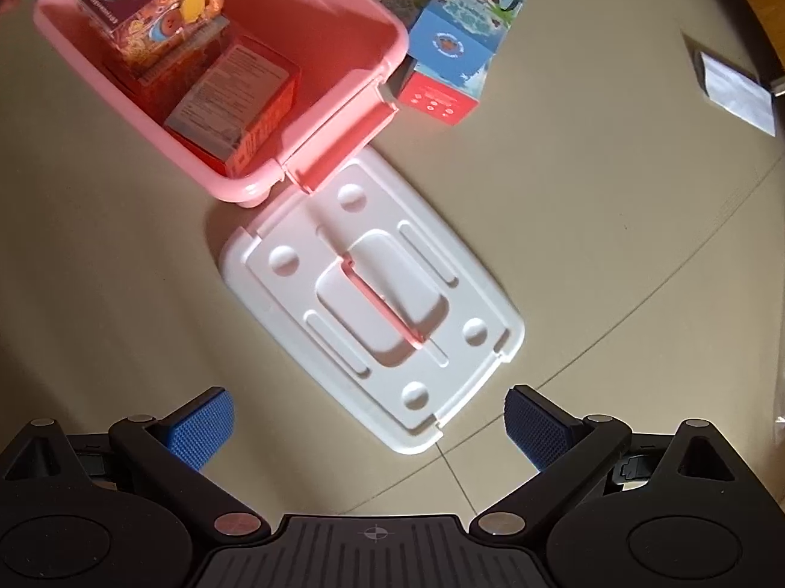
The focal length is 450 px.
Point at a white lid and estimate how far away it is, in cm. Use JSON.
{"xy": [356, 277], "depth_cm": 38.3}
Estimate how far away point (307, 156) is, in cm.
29.3
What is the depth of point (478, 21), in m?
0.320
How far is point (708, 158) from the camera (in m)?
0.561
